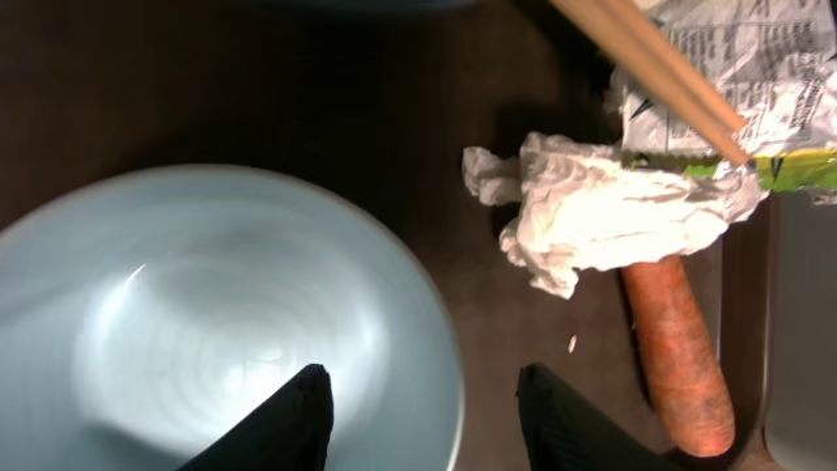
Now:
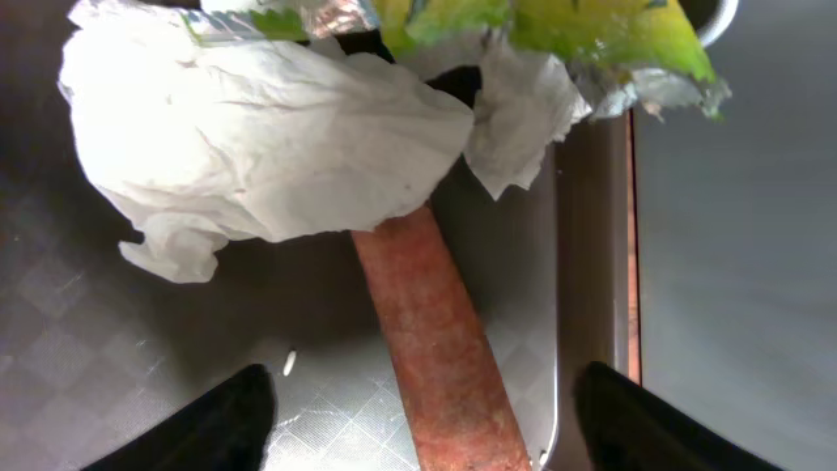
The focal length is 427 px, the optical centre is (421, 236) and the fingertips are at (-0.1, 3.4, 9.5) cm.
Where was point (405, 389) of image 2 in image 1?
[660, 357]
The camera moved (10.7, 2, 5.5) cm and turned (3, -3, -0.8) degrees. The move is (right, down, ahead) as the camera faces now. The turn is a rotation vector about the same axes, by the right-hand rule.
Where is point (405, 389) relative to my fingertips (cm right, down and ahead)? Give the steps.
Match in image 1: (660, 357)
Lens distortion: small
Corrected for the turn = (660, 357) rotated by (-3, 3, 0.8) degrees = (693, 390)
Disparity in x = 693 - 405 = 288 px
Pixels from centre = 693 - 421 = 272 px
Depth = (focal length * move right - pixels from centre * move ahead) / disparity = (427 * 10.7 - 272 * 5.5) / 288 = (4568.9 - 1496) / 288 = 3072.9 / 288 = 10.7 cm
Right of the camera = (x - centre x) * depth / focal length = (405 - 421) * 10.7 / 427 = -0.4 cm
Down from the camera = (y - centre y) * depth / focal length = (389 - 236) * 10.7 / 427 = 3.8 cm
Offset = (right, down, depth) - fingertips = (-0.4, 3.8, 10.7) - (-0.1, 3.4, 9.5) = (-0.3, 0.4, 1.2) cm
If I closed now, would that point be between the fingertips? maybe
